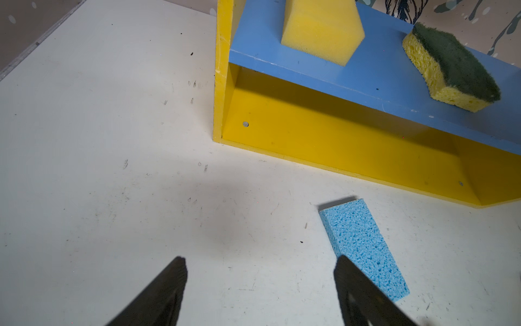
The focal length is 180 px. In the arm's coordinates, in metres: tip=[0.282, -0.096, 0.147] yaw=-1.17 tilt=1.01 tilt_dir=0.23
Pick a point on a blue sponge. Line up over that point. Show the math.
Blue sponge: at (357, 240)
Spot straight below the gripper: (229, 268)
Error right in the image ≈ 0.168 m
Error up in the image ≈ 0.030 m
Image right, in the arm's axes = (cos(yaw), sin(yaw)) = (cos(-1.17), sin(-1.17)) = (0.390, -0.921)
Image up, in the arm's axes = (-sin(yaw), cos(yaw)) = (0.921, 0.390)
Move = error right × image right + error up × image up = 0.168 × (0.390, -0.921) + 0.030 × (0.921, 0.390) = (0.093, -0.143) m
Goal = tip + move = (0.282, -0.096) + (0.093, -0.143) = (0.375, -0.239) m
Length of the move = √(0.093² + (-0.143)²) = 0.171 m
Lined up before the move (within 0.02 m)? 0.171 ≥ 0.02, so no
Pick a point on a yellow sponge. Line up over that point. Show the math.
Yellow sponge: at (323, 31)
Spot straight below the gripper: (229, 268)
Error right in the image ≈ 0.053 m
Error up in the image ≈ 0.174 m
Image right, in the arm's axes = (cos(yaw), sin(yaw)) = (cos(-1.17), sin(-1.17)) = (0.390, -0.921)
Image up, in the arm's axes = (-sin(yaw), cos(yaw)) = (0.921, 0.390)
Move = error right × image right + error up × image up = 0.053 × (0.390, -0.921) + 0.174 × (0.921, 0.390) = (0.181, 0.019) m
Goal = tip + move = (0.282, -0.096) + (0.181, 0.019) = (0.463, -0.077) m
Length of the move = √(0.181² + 0.019²) = 0.182 m
Lined up before the move (within 0.02 m)? 0.182 ≥ 0.02, so no
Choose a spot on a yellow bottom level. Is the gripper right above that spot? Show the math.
Yellow bottom level: at (312, 128)
Spot straight below the gripper: (229, 268)
Error right in the image ≈ 0.129 m
Error up in the image ≈ 0.202 m
Image right, in the arm's axes = (cos(yaw), sin(yaw)) = (cos(-1.17), sin(-1.17)) = (0.390, -0.921)
Image up, in the arm's axes = (-sin(yaw), cos(yaw)) = (0.921, 0.390)
Move = error right × image right + error up × image up = 0.129 × (0.390, -0.921) + 0.202 × (0.921, 0.390) = (0.236, -0.040) m
Goal = tip + move = (0.282, -0.096) + (0.236, -0.040) = (0.518, -0.136) m
Length of the move = √(0.236² + (-0.040)²) = 0.239 m
Lined up (within 0.02 m)? 0.239 ≥ 0.02, so no
